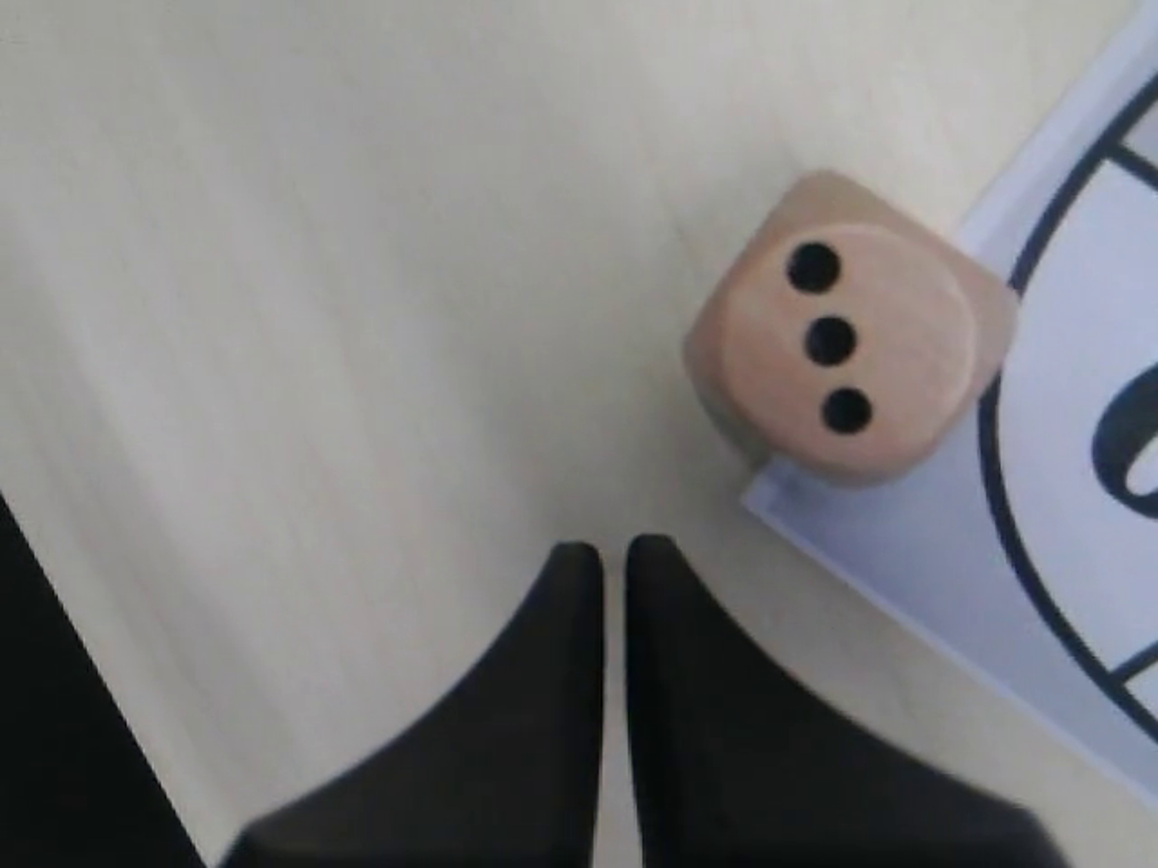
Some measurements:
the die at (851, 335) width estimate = 2.9 centimeters
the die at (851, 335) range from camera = 9.9 centimeters
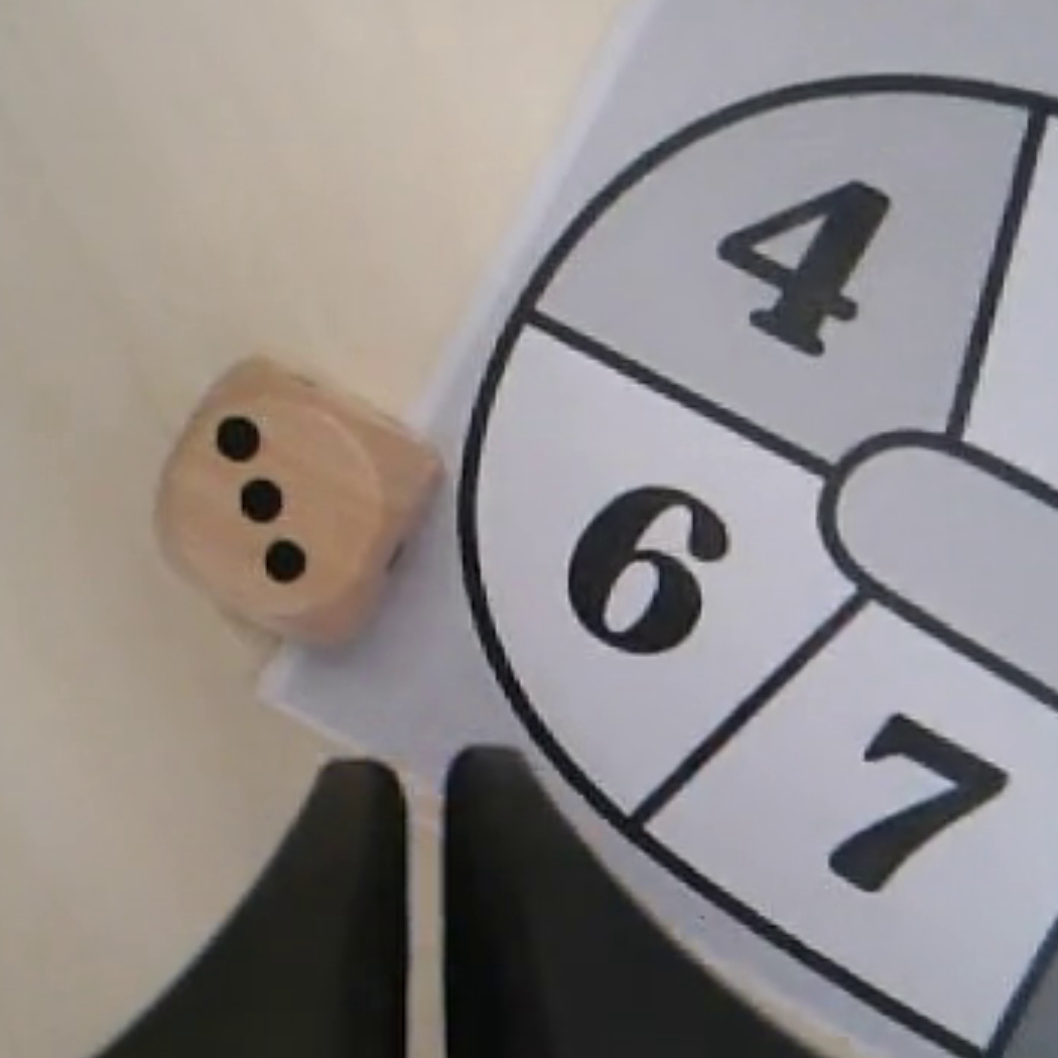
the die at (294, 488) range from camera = 18.4 centimeters
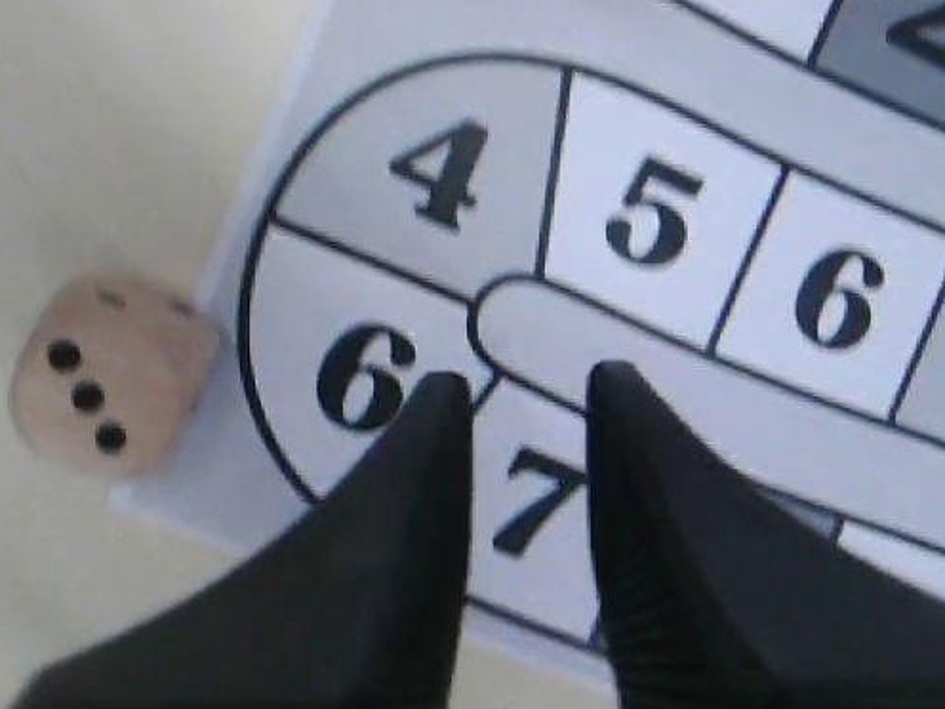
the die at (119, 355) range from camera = 16.8 centimeters
